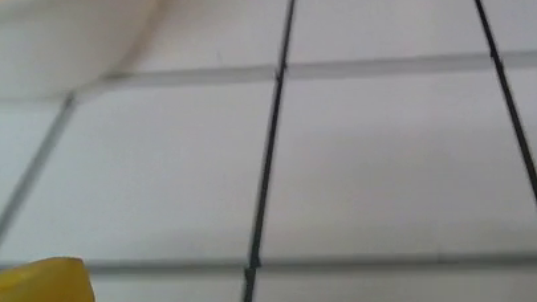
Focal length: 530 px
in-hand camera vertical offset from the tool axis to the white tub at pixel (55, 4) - 0.4 inches up
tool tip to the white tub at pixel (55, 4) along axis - 5.2 inches
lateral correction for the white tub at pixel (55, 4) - left
